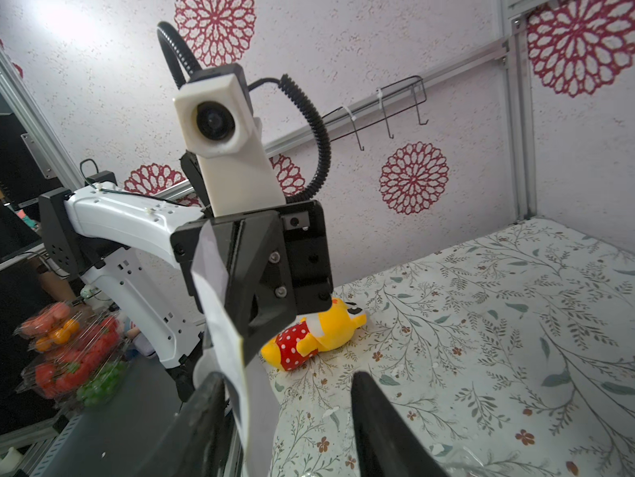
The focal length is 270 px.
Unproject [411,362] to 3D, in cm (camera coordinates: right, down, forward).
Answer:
(15.5, 19.3, 47.7)

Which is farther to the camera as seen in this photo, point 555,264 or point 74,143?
point 74,143

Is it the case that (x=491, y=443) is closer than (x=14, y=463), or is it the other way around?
(x=491, y=443)

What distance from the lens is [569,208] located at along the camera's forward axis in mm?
646

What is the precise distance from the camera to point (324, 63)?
591 mm

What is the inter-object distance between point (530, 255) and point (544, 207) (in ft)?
0.607

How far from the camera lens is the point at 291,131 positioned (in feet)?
2.082

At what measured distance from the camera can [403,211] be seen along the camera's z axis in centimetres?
74.3

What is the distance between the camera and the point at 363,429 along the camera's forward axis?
83 millimetres

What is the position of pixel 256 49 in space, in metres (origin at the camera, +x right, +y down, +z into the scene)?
(-0.135, -0.381, 0.567)

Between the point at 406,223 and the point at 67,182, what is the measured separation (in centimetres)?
87.6

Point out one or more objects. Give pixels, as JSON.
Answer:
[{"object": "sheet", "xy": [224, 336]}]

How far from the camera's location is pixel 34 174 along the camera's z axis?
633 mm

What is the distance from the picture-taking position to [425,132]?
26.42 inches

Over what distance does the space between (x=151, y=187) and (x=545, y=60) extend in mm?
895

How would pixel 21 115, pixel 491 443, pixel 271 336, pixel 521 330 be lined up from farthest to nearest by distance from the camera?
pixel 21 115 → pixel 521 330 → pixel 491 443 → pixel 271 336

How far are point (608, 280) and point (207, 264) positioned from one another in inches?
25.35

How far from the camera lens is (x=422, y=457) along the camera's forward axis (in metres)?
0.065
